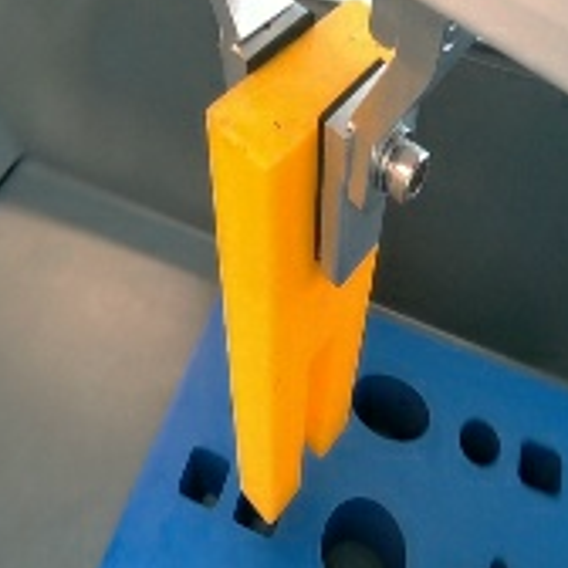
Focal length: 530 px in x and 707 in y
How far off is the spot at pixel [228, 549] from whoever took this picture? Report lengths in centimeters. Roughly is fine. 26 centimeters
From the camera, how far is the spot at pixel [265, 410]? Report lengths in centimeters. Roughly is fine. 17 centimeters
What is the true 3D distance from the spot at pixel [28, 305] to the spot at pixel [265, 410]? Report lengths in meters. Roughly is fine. 0.29 meters
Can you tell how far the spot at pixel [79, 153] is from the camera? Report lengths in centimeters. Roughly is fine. 45 centimeters
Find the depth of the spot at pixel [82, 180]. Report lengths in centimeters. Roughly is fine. 46 centimeters
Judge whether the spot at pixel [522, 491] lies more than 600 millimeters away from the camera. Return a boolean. false
